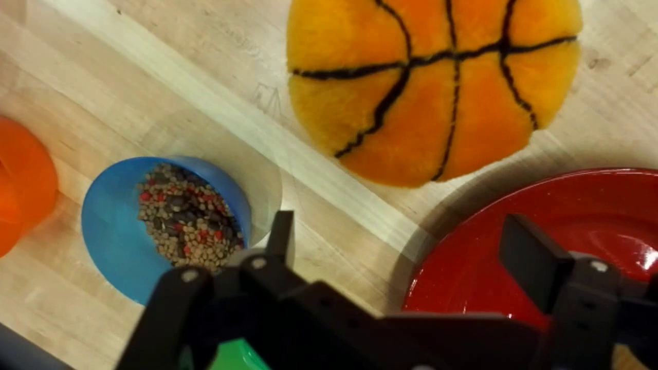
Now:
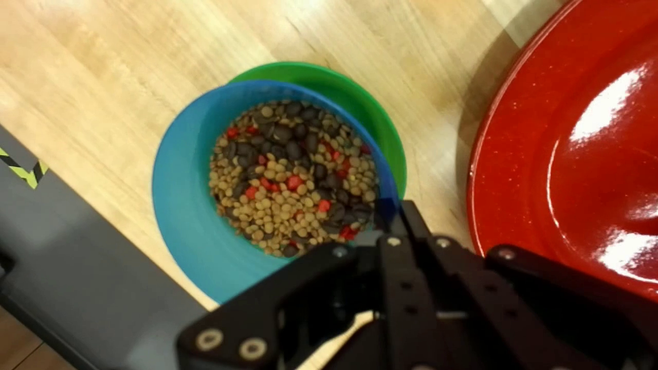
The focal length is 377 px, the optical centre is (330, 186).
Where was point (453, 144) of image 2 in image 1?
hidden
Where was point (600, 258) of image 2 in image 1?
out of view
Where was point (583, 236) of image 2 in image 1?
out of view
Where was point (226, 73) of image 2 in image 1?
hidden
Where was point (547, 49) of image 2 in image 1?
[427, 276]
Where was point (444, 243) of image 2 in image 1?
on the gripper
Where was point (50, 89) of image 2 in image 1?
[85, 325]
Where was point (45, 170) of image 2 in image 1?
hidden
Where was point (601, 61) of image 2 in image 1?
[467, 272]
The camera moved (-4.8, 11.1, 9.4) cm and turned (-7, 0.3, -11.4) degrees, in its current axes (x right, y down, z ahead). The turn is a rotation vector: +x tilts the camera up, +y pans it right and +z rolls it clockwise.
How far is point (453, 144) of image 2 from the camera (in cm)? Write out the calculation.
In image 1: hidden, so can't triangulate
Depth ~ 23.5 cm
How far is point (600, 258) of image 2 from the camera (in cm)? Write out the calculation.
In image 1: out of view, so can't triangulate
Depth ~ 24.1 cm
